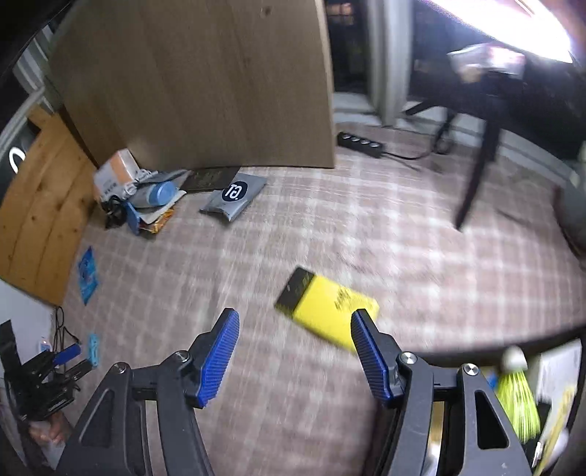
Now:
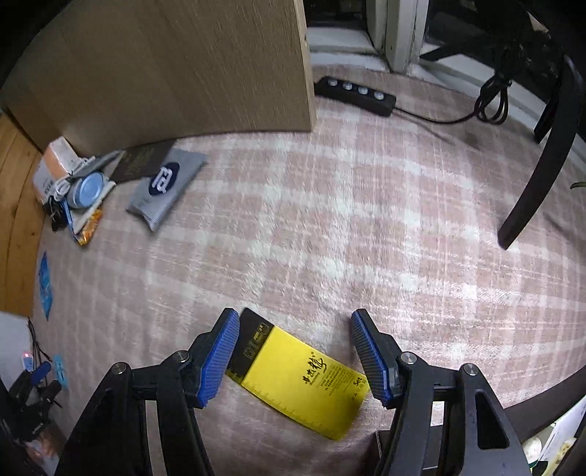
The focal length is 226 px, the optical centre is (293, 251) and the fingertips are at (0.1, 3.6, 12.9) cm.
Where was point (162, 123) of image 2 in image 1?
[230, 153]
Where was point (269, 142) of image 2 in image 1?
[308, 173]
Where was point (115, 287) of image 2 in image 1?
[186, 264]
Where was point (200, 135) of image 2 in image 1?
[259, 166]
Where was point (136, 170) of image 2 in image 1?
[206, 184]
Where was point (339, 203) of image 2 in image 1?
[351, 207]
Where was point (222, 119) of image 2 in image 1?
[277, 155]
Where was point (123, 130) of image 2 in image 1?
[194, 153]
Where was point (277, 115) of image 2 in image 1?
[313, 155]
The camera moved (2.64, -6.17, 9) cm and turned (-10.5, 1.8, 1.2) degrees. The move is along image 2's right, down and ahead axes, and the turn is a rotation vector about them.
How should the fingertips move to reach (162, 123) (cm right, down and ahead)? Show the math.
In image 1: (230, 153)
Lens distortion: too large to triangulate
Depth by eye ≈ 16.4 cm
Right of the camera ≈ -12.7 cm
Down from the camera ≈ -12.4 cm
From the fingertips = (right, down, depth) - fingertips = (-12.7, -12.4, 16.4) - (0.1, 3.6, 12.9) = (-12.8, -16.0, 3.5) cm
Between the fingers? no
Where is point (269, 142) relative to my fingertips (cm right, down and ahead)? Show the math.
In image 1: (308, 173)
Lens distortion: too large to triangulate
Depth by eye ≈ 15.6 cm
Right of the camera ≈ -1.9 cm
Down from the camera ≈ -8.3 cm
From the fingertips = (right, down, depth) - fingertips = (-1.9, -8.3, 15.6) - (0.1, 3.6, 12.9) = (-2.0, -11.9, 2.7) cm
Between the fingers? no
